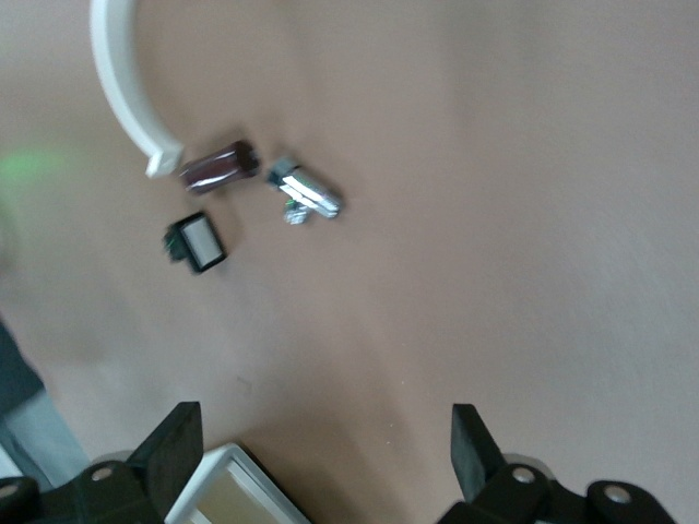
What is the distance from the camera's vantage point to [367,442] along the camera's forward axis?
437 mm

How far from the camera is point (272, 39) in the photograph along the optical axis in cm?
28.7

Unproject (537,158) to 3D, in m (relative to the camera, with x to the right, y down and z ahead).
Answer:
(0.110, -0.064, 0.251)

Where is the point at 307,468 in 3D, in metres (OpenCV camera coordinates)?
(-0.055, 0.243, 0.507)

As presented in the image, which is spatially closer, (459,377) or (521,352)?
(521,352)

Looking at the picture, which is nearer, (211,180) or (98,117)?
(211,180)

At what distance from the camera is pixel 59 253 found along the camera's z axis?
0.525 meters

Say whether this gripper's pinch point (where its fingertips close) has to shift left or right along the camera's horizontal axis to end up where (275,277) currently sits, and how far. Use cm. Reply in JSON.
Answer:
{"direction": "left", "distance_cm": 6.0}

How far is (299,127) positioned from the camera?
1.009 ft

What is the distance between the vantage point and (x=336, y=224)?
332 mm

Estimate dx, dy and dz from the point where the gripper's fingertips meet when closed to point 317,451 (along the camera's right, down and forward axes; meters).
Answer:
(-0.030, 0.149, 0.317)

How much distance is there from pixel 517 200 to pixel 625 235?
0.213ft

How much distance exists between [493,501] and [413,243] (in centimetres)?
23.0

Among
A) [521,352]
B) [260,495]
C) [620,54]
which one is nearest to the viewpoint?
[620,54]

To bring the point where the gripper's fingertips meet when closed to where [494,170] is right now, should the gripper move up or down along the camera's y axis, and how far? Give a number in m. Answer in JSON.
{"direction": "up", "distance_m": 0.122}

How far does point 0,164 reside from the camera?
0.491 metres

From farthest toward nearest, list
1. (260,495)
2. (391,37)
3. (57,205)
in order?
(260,495) → (57,205) → (391,37)

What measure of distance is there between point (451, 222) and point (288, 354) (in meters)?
0.222

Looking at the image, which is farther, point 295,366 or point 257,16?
point 295,366

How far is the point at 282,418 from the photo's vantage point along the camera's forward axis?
0.481 m

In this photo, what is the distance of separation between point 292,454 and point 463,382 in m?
0.261

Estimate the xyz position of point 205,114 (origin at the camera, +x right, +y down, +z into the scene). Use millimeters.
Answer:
(-118, -123, 338)

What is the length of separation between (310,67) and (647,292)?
25.9 centimetres

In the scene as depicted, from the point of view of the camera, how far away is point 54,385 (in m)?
0.719

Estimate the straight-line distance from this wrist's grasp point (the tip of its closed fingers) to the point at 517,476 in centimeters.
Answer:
7.9

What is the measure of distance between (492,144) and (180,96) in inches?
9.74

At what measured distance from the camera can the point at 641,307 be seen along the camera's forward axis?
0.264m
